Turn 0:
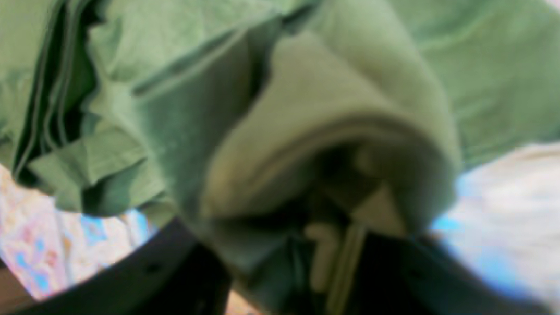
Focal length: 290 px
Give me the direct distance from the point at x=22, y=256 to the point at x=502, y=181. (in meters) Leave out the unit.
0.347

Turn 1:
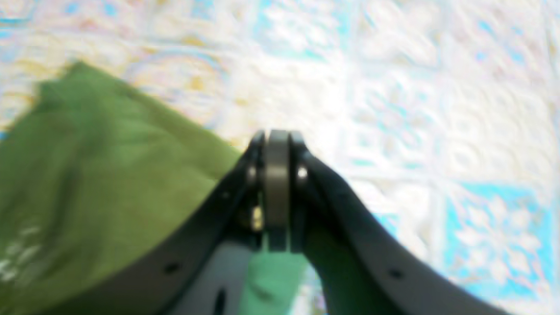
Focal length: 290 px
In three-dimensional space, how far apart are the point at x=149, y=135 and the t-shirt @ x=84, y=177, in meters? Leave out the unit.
0.052

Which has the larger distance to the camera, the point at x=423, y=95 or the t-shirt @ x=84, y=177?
point at x=423, y=95

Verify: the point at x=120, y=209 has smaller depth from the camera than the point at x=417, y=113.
yes

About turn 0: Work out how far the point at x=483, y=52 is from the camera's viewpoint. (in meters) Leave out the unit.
0.091

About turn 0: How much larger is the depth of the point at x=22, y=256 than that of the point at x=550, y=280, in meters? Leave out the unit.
0.157

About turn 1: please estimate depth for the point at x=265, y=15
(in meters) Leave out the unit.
0.246

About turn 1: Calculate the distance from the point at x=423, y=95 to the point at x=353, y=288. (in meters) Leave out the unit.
0.216

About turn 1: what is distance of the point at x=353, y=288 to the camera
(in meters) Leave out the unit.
0.064

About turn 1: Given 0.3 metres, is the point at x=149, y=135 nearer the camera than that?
yes

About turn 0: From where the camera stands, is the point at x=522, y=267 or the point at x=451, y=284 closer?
point at x=451, y=284

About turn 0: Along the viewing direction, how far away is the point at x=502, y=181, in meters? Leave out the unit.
0.097

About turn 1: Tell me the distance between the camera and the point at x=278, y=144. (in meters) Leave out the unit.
0.101

